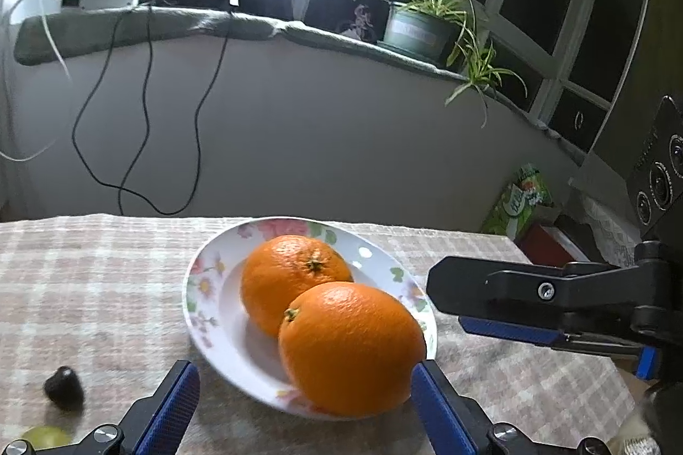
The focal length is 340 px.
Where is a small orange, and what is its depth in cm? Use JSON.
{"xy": [350, 344], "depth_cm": 13.9}
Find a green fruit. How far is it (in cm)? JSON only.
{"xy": [43, 437], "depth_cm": 11.8}
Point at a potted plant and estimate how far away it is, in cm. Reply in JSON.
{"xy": [427, 25], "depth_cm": 51.0}
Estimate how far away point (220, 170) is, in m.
0.572
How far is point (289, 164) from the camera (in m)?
0.604
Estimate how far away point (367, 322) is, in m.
0.144
